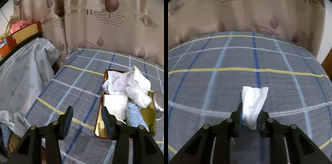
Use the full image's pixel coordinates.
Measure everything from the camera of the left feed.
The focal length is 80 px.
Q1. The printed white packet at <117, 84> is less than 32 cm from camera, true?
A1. Yes

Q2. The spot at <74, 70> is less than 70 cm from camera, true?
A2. Yes

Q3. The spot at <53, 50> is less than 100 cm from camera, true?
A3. Yes

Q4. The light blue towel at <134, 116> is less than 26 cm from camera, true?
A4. Yes

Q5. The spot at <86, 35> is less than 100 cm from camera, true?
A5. Yes

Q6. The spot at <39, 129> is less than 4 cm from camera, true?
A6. No

